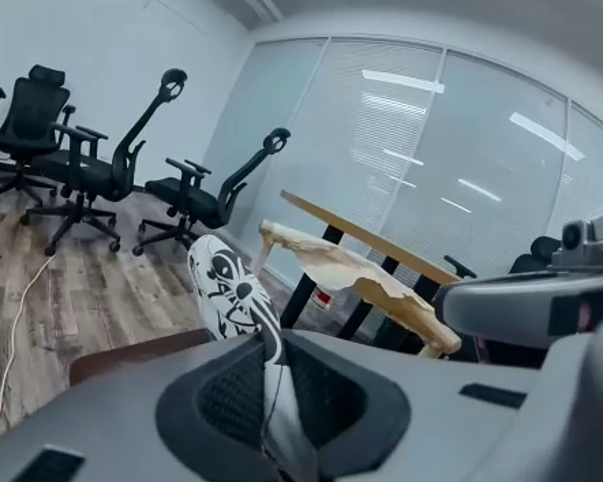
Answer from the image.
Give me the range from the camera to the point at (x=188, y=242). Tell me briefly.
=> It's about 4.2 ft away.
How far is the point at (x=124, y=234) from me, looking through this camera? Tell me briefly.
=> The depth is 3.8 ft.
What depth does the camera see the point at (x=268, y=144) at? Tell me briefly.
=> About 4.2 ft.
